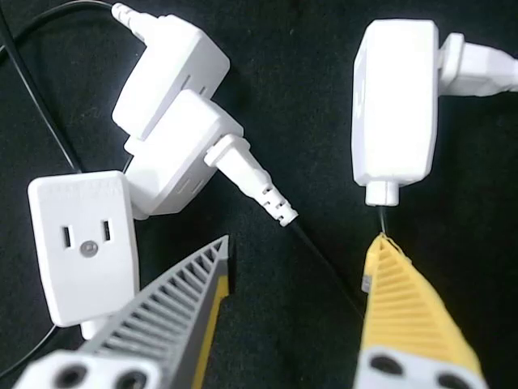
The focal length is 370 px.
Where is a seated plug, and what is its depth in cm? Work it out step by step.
Location: (477, 65)
Opposite edges: (478, 44), (478, 96)
Apparent size = 96 - 44 = 52 px
Actual size ≈ 1.6 cm
Depth = focal length × actual size / apparent size = 370 × 1.6 / 52 = 11.4 cm
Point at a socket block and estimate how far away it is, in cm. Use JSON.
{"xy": [396, 104], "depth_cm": 10.6}
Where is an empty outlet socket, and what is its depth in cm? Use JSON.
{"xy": [84, 243], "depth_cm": 12.0}
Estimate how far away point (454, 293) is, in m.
0.123
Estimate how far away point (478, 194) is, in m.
0.124
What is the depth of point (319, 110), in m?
0.146
